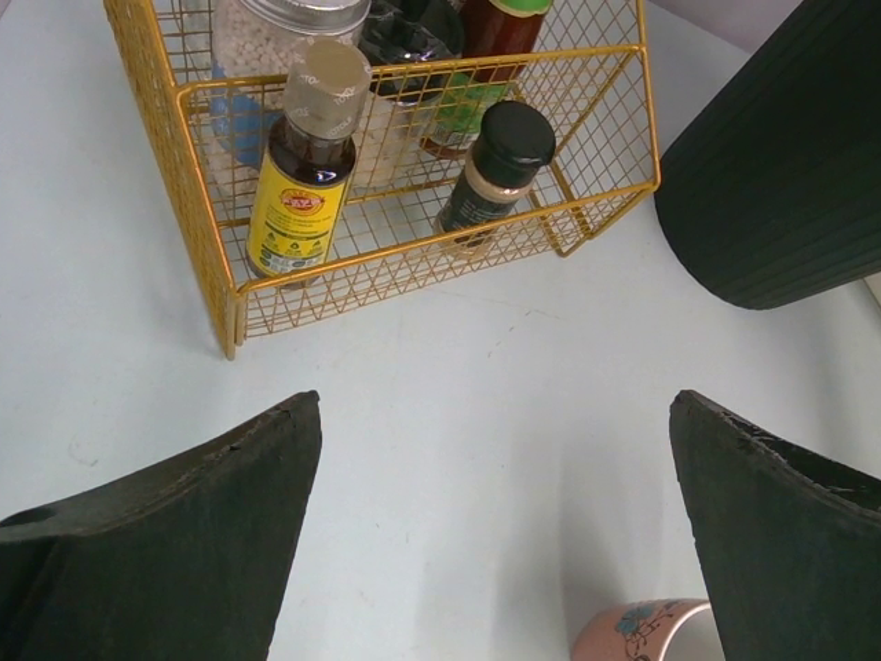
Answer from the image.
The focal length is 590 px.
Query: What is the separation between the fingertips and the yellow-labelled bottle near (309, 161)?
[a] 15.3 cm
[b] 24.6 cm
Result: a
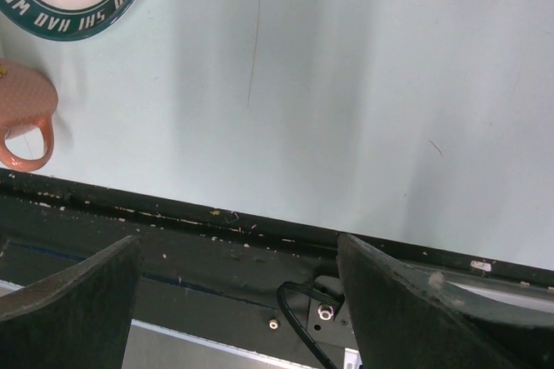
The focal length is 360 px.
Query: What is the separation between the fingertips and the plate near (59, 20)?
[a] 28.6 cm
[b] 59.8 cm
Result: a
